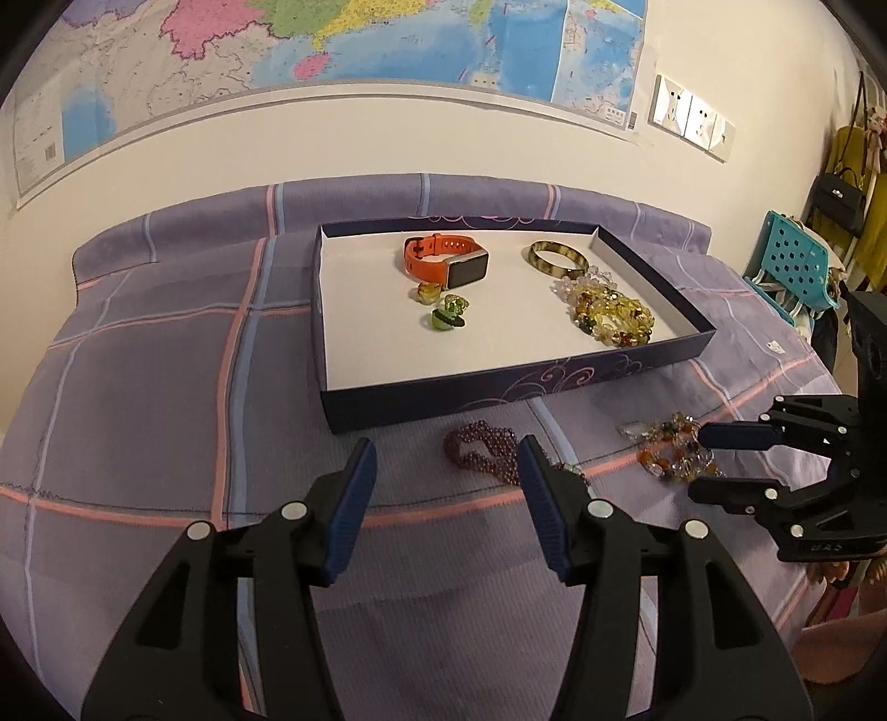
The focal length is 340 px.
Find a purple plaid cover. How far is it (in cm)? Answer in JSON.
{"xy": [171, 406], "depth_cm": 14.6}
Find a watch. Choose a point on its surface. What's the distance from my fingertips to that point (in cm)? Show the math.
Where the fingertips would meet: at (445, 447), depth: about 13.1 cm
Watch: at (466, 266), depth: about 24.6 cm
Ahead = object depth - fingertip depth = 24.6 - 13.1 = 11.5 cm
Right of the fingertips: about 1.6 cm
Down from the fingertips: about -10.3 cm
Straight-line distance = sqrt(ahead^2 + right^2 + down^2) = sqrt(11.5^2 + 1.6^2 + (-10.3)^2) = 15.5 cm
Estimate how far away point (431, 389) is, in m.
0.154
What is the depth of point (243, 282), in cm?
23.3
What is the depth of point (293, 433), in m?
0.153
